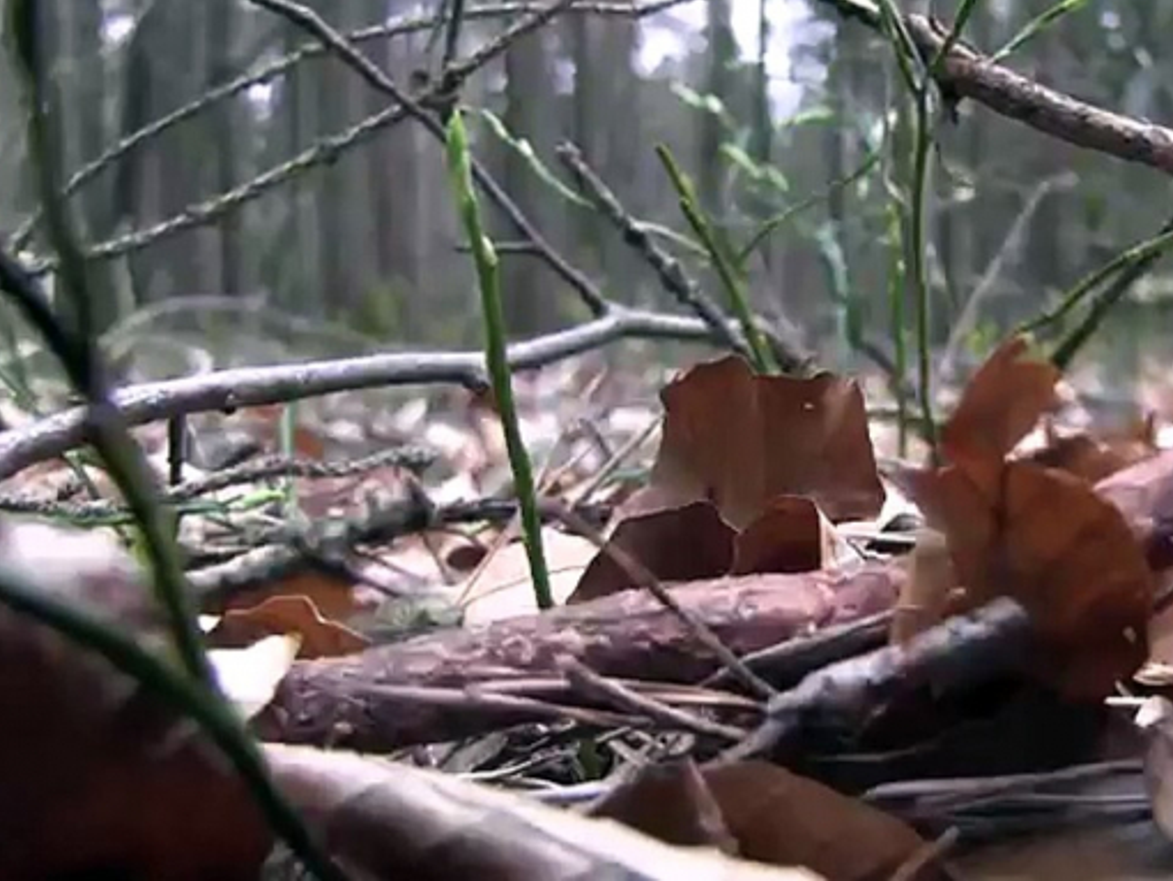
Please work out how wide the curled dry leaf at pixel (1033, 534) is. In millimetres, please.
Around 50 millimetres.
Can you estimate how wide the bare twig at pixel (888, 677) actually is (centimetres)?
Around 0.9 centimetres.
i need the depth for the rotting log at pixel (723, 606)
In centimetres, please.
Around 58.6 centimetres.
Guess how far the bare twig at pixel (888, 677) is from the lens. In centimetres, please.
Around 54.1 centimetres.
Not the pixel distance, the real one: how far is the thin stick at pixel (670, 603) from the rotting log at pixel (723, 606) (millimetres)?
Around 30 millimetres.
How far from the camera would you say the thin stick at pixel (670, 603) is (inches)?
Around 22.0 inches.
